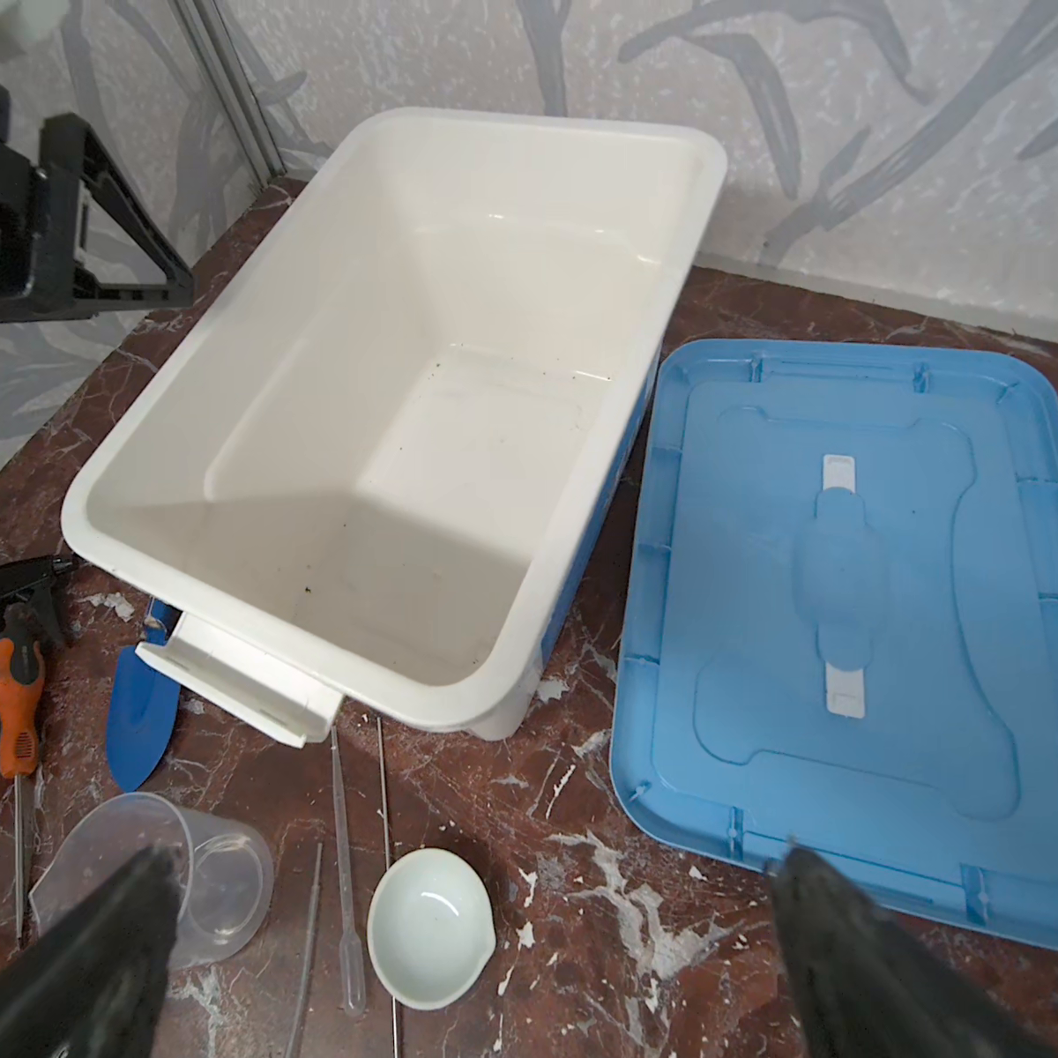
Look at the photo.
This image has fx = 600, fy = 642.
To push the screwdriver at (x=16, y=666) closer to the blue lid at (x=874, y=699), which way in the camera image should the gripper shove it, left or right?
right

Facing the same way as the lens, would the screwdriver at (x=16, y=666) be off to your left or right?
left

To centre the blue lid at (x=874, y=699) in the frame, would a right or left pan of the camera help?
right

